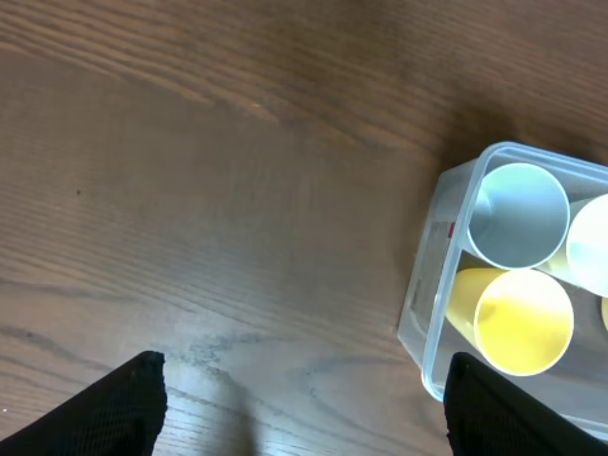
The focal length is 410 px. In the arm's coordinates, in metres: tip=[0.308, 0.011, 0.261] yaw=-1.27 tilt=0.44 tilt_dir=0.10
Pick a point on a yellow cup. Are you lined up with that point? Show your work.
Yellow cup: at (508, 312)
Spot straight below the gripper: (268, 259)
Gap right in the picture ≈ 0.188 m
Gap up in the picture ≈ -0.036 m
Picture right, in the arm's axes = (cos(yaw), sin(yaw)) = (cos(-1.27), sin(-1.27)) = (0.296, -0.955)
Picture up, in the arm's axes = (-sin(yaw), cos(yaw)) = (0.955, 0.296)
Move = gap right · picture right + gap up · picture up = 0.188 · (0.296, -0.955) + (-0.036) · (0.955, 0.296) = (0.021, -0.190) m
New position = tip + move = (0.308, 0.011) + (0.021, -0.190) = (0.329, -0.179) m
Length of the move = √(0.021² + (-0.190)²) = 0.191 m
Lined up (within 0.02 m)? 0.191 ≥ 0.02, so no
